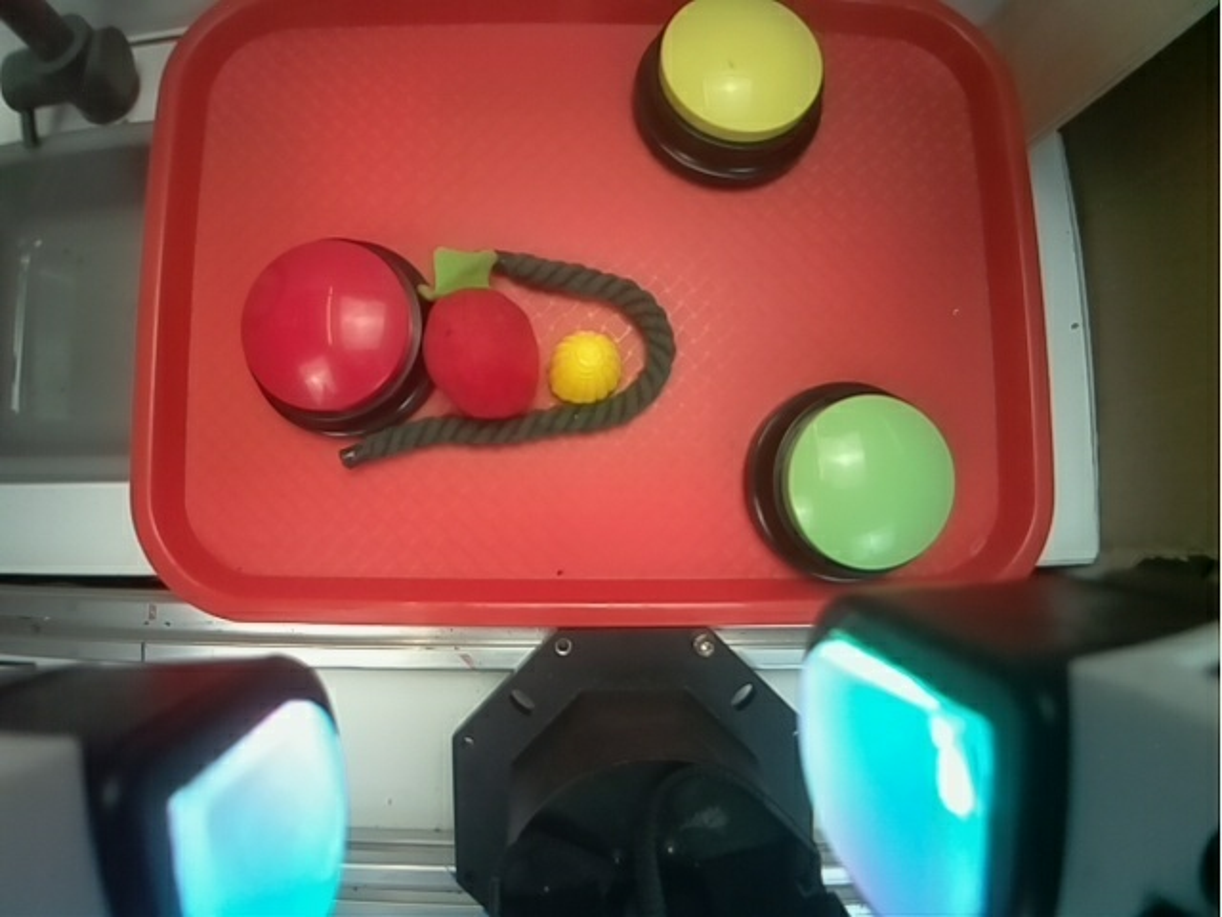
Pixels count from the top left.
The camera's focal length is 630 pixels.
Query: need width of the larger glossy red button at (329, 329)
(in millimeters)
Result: The larger glossy red button at (329, 329): about 73 millimeters.
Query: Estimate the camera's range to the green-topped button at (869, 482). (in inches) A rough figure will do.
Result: The green-topped button at (869, 482) sits about 10 inches away.
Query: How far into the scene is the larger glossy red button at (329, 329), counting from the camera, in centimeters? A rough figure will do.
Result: Roughly 24 centimeters from the viewpoint.
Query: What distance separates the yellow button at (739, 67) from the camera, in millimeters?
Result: 256 millimeters or so.
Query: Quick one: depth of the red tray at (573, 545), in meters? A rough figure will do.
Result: About 0.28 meters.
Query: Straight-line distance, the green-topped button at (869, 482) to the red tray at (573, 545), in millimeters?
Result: That's roughly 126 millimeters.
